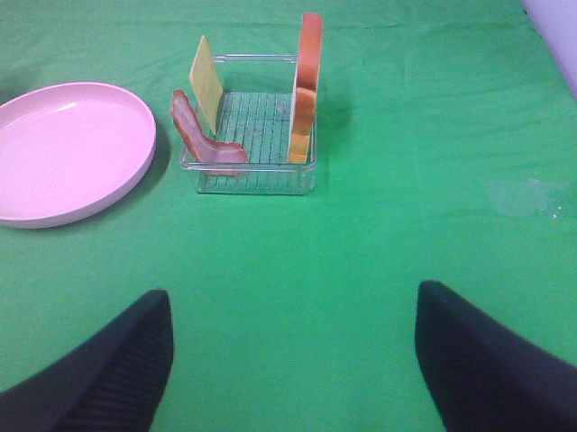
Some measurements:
Which of these is closer to the viewer: the surface at [271, 230] or the surface at [356, 371]?
the surface at [356, 371]

hey which is further back, the surface at [248, 352] or the surface at [21, 247]
the surface at [21, 247]

what depth is the surface at [352, 118] at
around 21.6 inches

Camera distance of the surface at [275, 111]?
around 22.0 inches

please estimate depth for the surface at [526, 68]
around 24.0 inches

